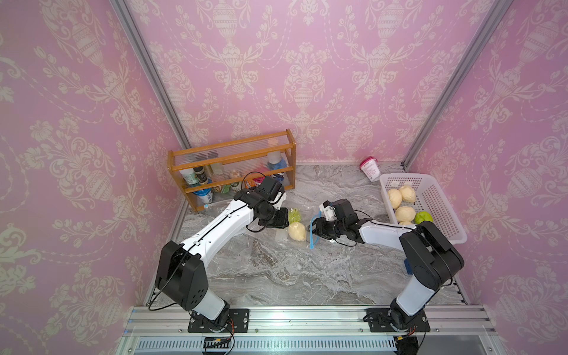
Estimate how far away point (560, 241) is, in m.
0.56
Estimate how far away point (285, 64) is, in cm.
85.0
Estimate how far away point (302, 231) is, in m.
0.90
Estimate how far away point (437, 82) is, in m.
0.91
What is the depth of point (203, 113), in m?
1.02
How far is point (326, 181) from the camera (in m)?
1.15
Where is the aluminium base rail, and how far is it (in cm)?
(341, 326), 75.0 cm
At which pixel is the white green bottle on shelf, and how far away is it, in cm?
(189, 175), 90.4 cm
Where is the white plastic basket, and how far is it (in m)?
(429, 198), 1.029 m
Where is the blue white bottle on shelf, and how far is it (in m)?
(275, 161), 1.018 m
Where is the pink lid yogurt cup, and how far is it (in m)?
(369, 164), 1.134 m
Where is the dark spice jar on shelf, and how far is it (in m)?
(199, 170), 0.883 m
